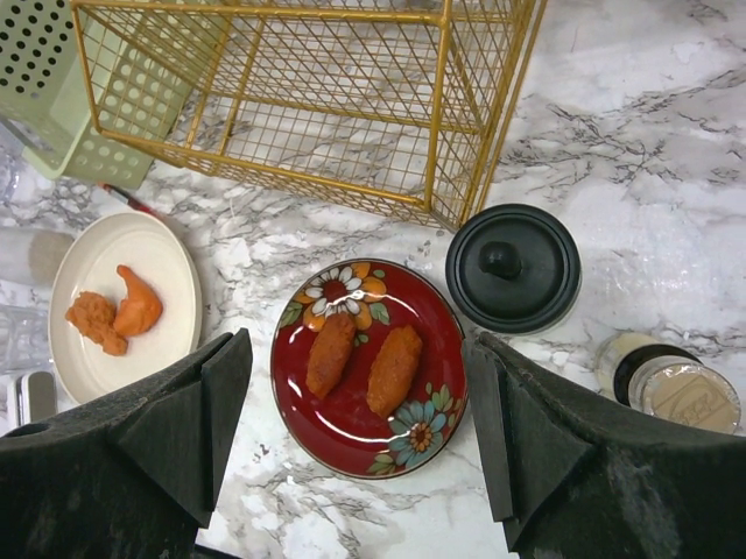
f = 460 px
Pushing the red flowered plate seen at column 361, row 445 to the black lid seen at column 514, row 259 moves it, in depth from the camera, closer
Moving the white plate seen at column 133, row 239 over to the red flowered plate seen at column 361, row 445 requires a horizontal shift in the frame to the right.
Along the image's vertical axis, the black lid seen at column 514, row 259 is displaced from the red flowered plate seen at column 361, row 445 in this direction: up.
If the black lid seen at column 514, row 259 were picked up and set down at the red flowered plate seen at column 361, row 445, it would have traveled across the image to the left.
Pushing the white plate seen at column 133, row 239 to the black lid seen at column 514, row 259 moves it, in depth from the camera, closer
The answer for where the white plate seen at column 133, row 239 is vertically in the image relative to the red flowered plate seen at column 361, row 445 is up.
